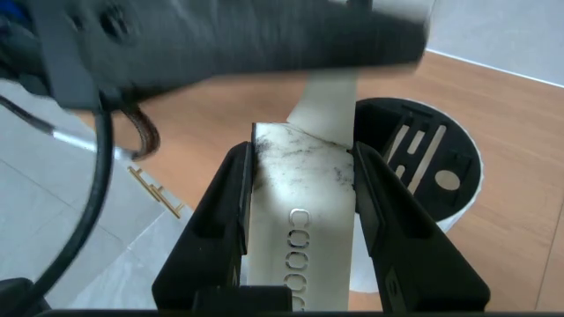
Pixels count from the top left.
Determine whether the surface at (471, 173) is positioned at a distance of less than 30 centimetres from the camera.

yep

